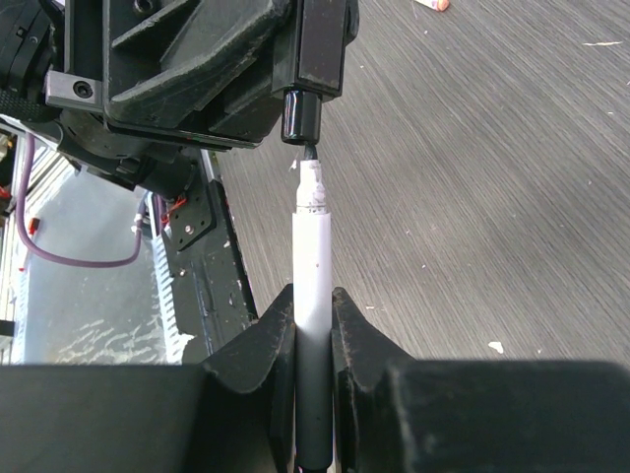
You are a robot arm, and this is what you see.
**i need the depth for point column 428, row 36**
41.6 cm

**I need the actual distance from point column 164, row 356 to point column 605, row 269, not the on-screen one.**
43.9 cm

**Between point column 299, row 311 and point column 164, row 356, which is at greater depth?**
Point column 164, row 356

